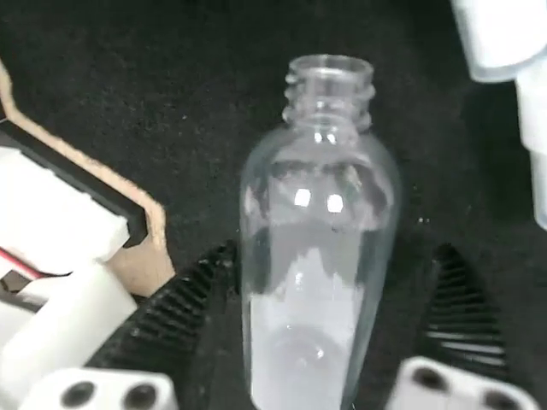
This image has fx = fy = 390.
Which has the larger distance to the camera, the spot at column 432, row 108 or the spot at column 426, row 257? The spot at column 426, row 257
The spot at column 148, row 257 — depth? Approximately 6.7 inches
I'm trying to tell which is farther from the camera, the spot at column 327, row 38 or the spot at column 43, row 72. The spot at column 43, row 72
